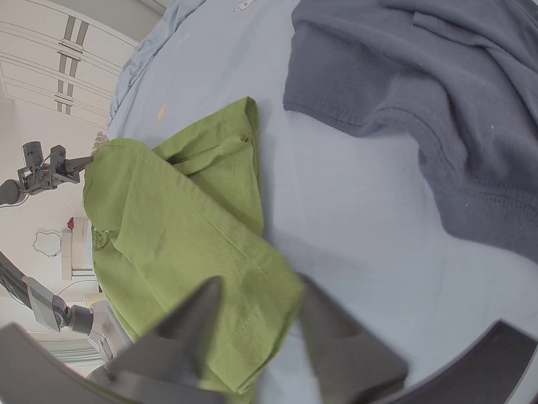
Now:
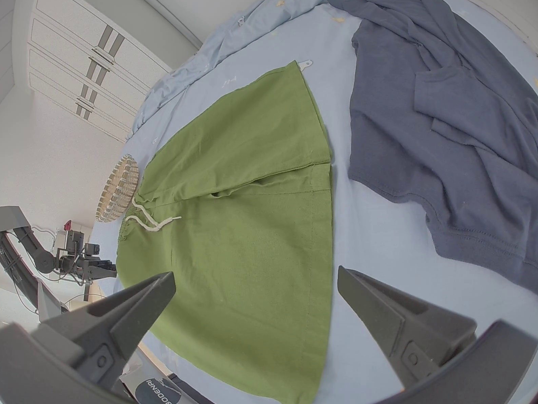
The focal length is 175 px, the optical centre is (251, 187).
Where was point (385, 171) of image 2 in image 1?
[339, 88]
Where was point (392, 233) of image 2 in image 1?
[359, 192]
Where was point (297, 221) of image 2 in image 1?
[220, 183]
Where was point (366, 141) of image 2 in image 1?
[309, 53]
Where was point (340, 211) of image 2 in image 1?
[275, 162]
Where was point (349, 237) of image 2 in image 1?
[288, 201]
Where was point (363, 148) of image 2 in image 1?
[305, 63]
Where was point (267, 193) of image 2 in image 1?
[192, 151]
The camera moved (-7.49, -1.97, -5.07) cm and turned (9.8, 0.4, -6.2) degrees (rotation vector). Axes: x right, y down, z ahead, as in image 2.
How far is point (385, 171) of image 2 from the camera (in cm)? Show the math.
Same point in image 1: (339, 88)
Lens distortion: too large to triangulate
Depth by eye ≈ 14.3 cm
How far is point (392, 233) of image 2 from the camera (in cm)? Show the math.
Same point in image 1: (359, 192)
Lens distortion: too large to triangulate
Depth by eye ≈ 12.9 cm
